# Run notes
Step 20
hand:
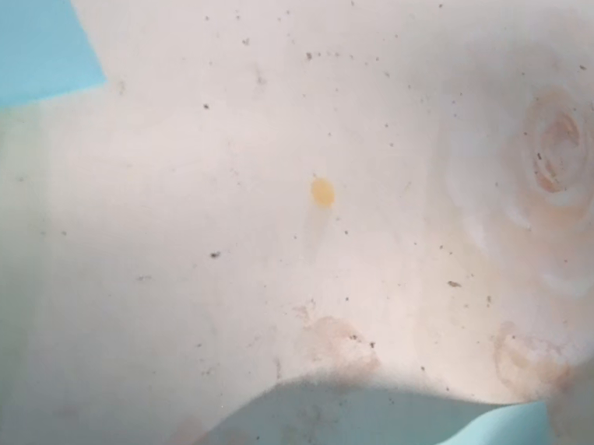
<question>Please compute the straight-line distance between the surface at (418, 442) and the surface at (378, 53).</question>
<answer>around 3.5 inches</answer>
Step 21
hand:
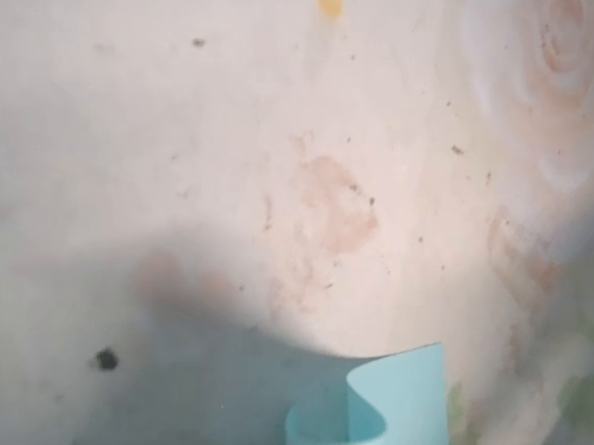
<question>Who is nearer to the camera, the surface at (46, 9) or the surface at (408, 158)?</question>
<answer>the surface at (46, 9)</answer>
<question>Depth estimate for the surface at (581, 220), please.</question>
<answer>around 6.1 inches</answer>
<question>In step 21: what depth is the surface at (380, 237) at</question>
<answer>around 4.2 inches</answer>
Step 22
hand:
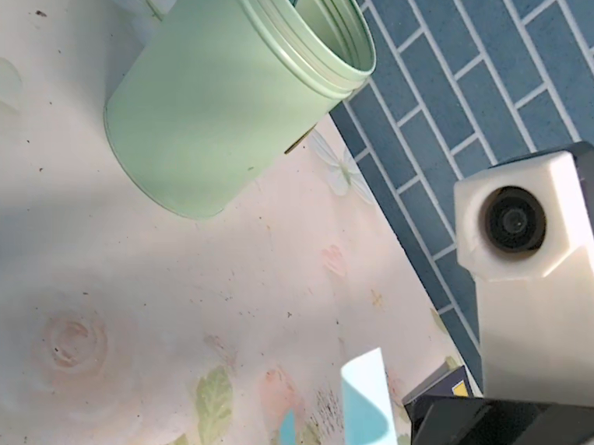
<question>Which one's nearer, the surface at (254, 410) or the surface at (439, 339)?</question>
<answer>the surface at (254, 410)</answer>
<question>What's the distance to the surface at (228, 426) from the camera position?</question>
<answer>around 12.8 inches</answer>
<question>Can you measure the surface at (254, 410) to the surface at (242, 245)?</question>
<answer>around 5.0 inches</answer>
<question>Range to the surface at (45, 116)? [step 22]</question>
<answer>around 13.8 inches</answer>
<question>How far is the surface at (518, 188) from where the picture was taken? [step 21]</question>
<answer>around 5.4 inches</answer>
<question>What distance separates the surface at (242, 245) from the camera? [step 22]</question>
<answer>around 16.6 inches</answer>
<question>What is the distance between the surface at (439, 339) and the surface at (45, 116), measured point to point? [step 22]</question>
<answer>around 17.7 inches</answer>
